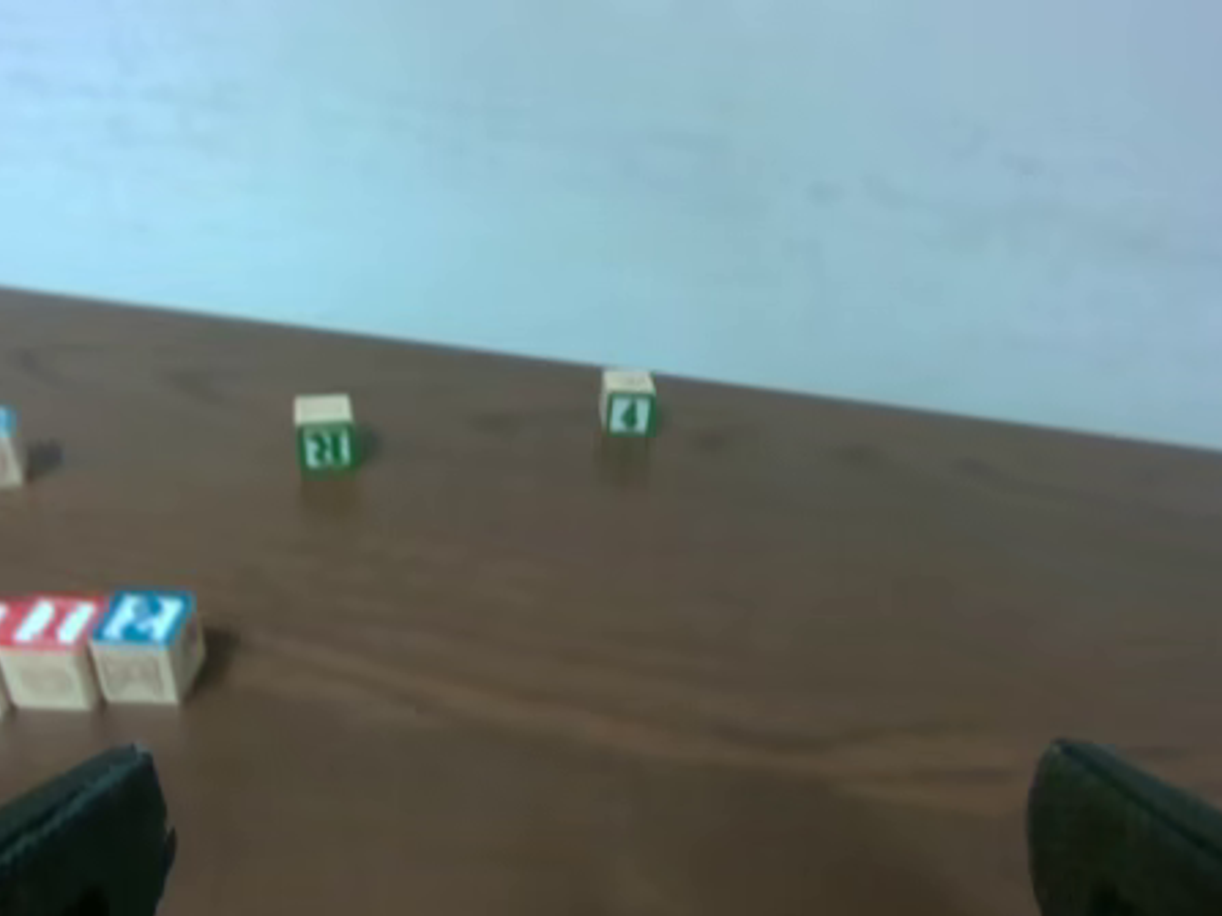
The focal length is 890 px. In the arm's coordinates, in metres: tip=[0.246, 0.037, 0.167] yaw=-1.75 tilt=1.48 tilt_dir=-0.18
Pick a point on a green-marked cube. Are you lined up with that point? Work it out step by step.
Green-marked cube: pixel (326, 433)
Where the gripper would land, going straight down: below the picture
Error right in the picture ≈ -0.130 m
Error up in the picture ≈ 0.353 m
Picture right, in the arm's axes = (cos(yaw), sin(yaw)) = (cos(-1.75), sin(-1.75)) = (-0.178, -0.984)
Picture up, in the arm's axes = (-sin(yaw), cos(yaw)) = (0.984, -0.178)
Move = error right × picture right + error up × picture up = -0.130 × (-0.178, -0.984) + 0.353 × (0.984, -0.178) = (0.370, 0.065) m
Target = tip + move = (0.246, 0.037) + (0.370, 0.065) = (0.616, 0.102) m
Distance to move = √(0.370² + 0.065²) = 0.376 m
Lined up (within 0.02 m)? 0.376 ≥ 0.02, so no
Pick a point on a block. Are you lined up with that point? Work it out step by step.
Block: pixel (148, 654)
Where the gripper would land, going straight down: below the picture
Error right in the picture ≈ -0.149 m
Error up in the picture ≈ 0.179 m
Picture right, in the arm's axes = (cos(yaw), sin(yaw)) = (cos(-1.75), sin(-1.75)) = (-0.178, -0.984)
Picture up, in the arm's axes = (-sin(yaw), cos(yaw)) = (0.984, -0.178)
Move = error right × picture right + error up × picture up = -0.149 × (-0.178, -0.984) + 0.179 × (0.984, -0.178) = (0.203, 0.115) m
Target = tip + move = (0.246, 0.037) + (0.203, 0.115) = (0.449, 0.152) m
Distance to move = √(0.203² + 0.115²) = 0.233 m
Lined up (within 0.02 m)? 0.233 ≥ 0.02, so no
